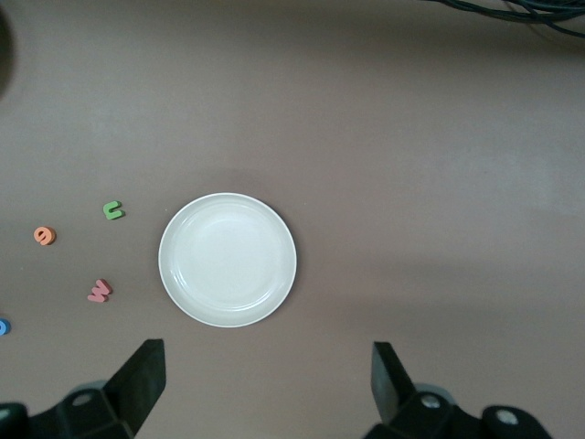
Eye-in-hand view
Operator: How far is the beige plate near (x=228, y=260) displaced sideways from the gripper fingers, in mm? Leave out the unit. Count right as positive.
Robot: -86
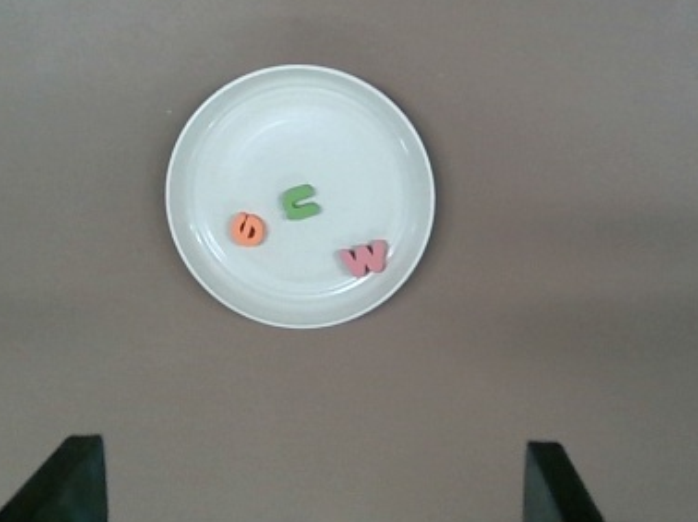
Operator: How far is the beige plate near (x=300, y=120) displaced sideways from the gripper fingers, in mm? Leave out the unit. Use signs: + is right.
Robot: -37
